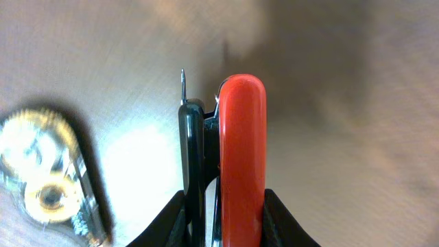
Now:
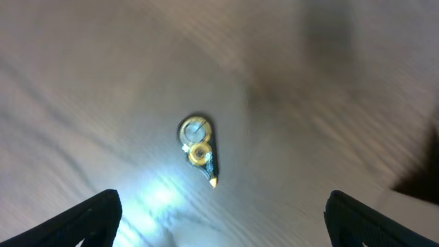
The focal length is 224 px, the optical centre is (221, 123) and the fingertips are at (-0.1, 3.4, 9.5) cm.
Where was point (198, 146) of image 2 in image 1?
[47, 184]
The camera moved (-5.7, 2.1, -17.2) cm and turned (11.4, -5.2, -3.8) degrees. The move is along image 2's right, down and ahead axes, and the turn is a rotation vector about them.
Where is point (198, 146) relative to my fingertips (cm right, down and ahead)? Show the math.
In image 1: (47, 184)
Lens distortion: small
With the camera's turn undone = (47, 184) rotated by (-11.4, 5.2, 3.8) degrees = (62, 218)
Disparity in x = 62 - 198 = -136 px
Pixels from centre = 62 - 221 = -159 px
Depth = (focal length * move right - pixels from centre * move ahead) / disparity = (224 * (-5.7) - (-159) * (-17.2)) / (-136) = (-1276.8 - 2734.8) / (-136) = -4011.6 / (-136) = 29.5 cm
Right of the camera = (x - centre x) * depth / focal length = (198 - 221) * 29.5 / 224 = -3.0 cm
Down from the camera = (y - centre y) * depth / focal length = (146 - 123) * 29.5 / 224 = 3.0 cm
From the fingertips = (right, down, depth) - fingertips = (-3.0, 3.0, 29.5) - (-0.1, 3.4, 9.5) = (-2.9, -0.4, 20.0) cm
If I closed now, would that point be between the fingertips? no
